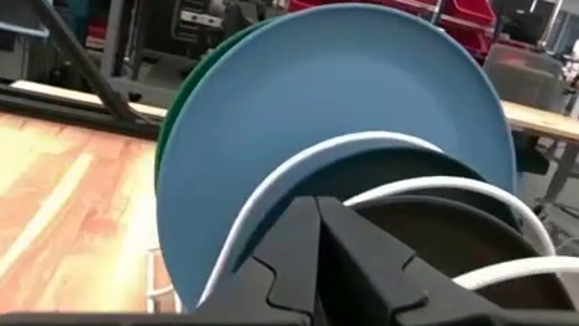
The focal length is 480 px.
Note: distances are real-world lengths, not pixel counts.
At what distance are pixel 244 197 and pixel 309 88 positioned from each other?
8.4cm

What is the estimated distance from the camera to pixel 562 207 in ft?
10.89

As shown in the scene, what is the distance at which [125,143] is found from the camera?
0.67 meters

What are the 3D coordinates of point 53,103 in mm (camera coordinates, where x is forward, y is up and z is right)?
(706, 92, -365)

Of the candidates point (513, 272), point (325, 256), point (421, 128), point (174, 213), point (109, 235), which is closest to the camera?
point (325, 256)

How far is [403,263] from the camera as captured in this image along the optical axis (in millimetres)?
72

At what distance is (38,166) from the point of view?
0.54 meters

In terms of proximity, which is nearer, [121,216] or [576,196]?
[121,216]

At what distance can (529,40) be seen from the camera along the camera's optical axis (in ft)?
14.11

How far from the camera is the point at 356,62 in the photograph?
32.2 cm

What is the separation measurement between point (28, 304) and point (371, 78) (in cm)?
29.6

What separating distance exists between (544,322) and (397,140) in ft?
0.79

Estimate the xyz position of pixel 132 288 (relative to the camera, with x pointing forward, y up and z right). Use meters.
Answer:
(0.390, -0.103, -0.130)

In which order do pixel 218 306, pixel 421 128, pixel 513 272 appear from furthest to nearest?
pixel 421 128 → pixel 513 272 → pixel 218 306

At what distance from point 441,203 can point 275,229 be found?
145mm

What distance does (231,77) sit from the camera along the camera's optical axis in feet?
0.97

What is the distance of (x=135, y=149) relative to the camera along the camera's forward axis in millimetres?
663

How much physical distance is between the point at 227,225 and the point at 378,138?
0.358 ft

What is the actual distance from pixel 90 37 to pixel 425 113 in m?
2.66

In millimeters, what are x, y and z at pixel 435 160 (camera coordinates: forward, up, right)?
(261, 2, 79)

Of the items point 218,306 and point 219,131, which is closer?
point 218,306

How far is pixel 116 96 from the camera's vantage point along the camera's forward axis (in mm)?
686
